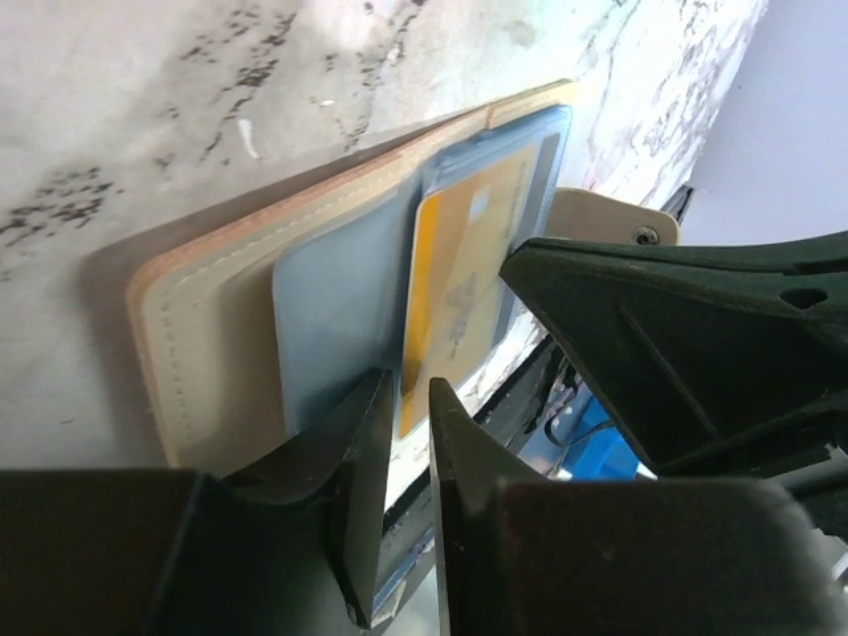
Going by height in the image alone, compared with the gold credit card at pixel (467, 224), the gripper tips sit lower.
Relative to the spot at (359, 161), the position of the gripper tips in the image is lower.
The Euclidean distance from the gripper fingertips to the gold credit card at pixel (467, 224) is 0.050m.
